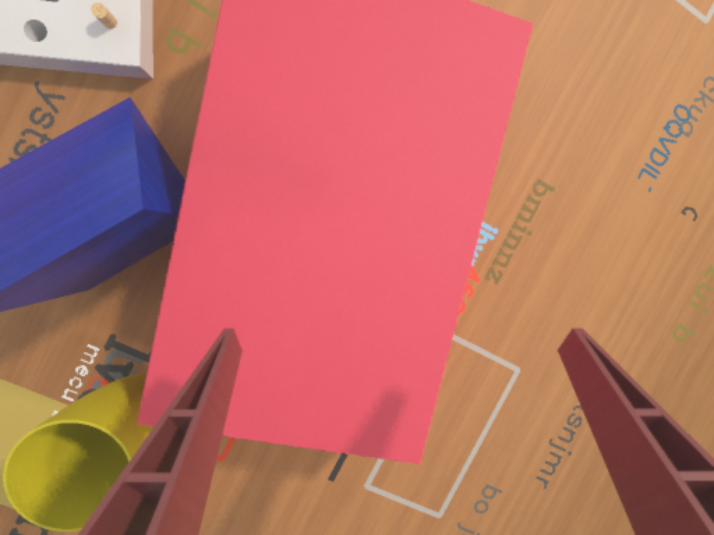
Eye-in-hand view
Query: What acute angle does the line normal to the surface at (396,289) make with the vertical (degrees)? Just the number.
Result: 0
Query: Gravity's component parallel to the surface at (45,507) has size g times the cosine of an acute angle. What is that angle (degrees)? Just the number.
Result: 0
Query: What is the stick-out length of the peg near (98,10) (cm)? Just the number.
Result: 0.9
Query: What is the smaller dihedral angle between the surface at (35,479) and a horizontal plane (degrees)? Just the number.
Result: 89
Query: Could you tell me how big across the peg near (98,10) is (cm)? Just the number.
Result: 0.7
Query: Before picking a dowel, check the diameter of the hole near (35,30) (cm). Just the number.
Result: 1.1
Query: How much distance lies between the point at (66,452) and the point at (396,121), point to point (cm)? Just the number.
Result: 22.4
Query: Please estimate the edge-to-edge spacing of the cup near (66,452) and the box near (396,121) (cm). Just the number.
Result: 0.6
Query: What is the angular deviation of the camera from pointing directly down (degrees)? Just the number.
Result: 9
